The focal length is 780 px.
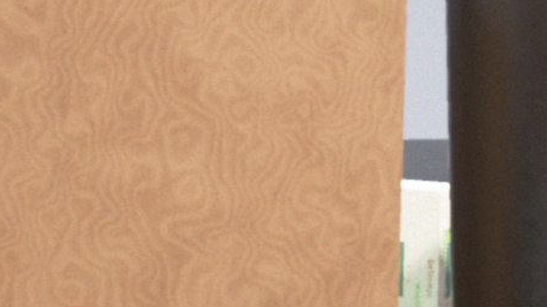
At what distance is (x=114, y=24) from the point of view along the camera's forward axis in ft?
0.820

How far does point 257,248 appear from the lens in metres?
0.266

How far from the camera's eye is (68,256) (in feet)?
0.826

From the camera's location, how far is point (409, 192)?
0.782 metres

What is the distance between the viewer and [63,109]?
0.814 ft

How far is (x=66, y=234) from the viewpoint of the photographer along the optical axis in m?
0.251

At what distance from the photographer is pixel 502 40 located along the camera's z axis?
38.2 centimetres
